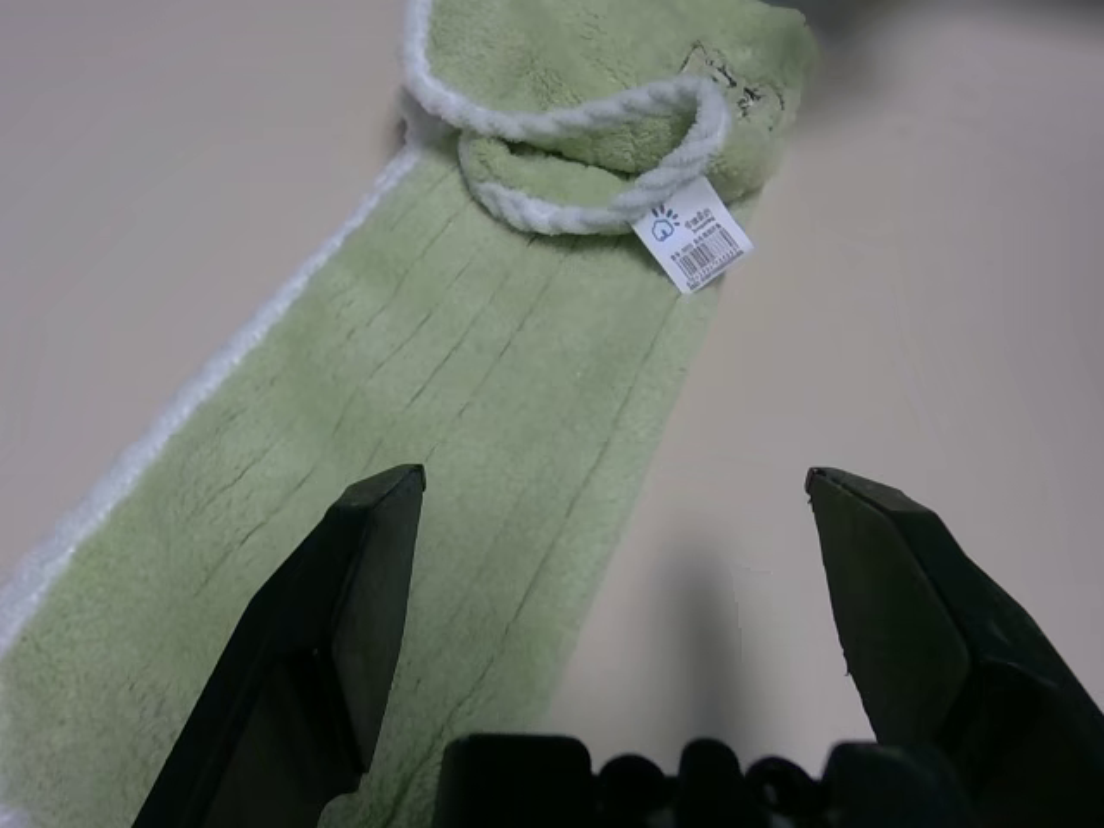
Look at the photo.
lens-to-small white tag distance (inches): 6.4
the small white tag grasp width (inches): 0.7
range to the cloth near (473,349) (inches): 6.4
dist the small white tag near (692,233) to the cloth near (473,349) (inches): 2.3
